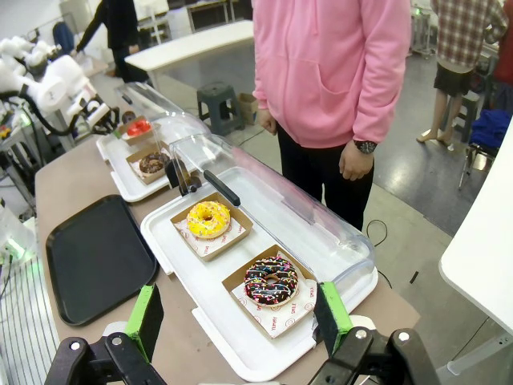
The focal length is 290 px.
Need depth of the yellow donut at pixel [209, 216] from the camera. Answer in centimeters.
63.2 centimeters
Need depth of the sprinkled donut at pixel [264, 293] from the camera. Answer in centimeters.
48.4 centimeters
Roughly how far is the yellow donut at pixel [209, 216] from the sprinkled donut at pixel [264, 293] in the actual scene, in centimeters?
22.4 centimeters
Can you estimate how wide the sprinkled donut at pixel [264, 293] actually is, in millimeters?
93 millimeters
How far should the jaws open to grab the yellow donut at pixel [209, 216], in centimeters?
9.1 centimeters
